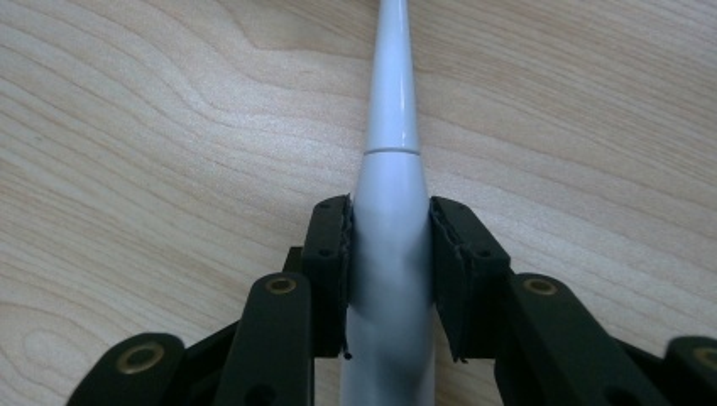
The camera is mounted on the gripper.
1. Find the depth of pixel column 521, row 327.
approximately 0.062 meters
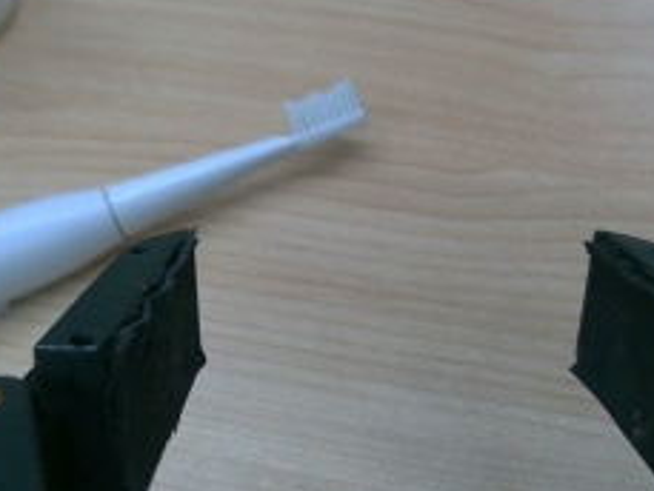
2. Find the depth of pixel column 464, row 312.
approximately 0.163 meters
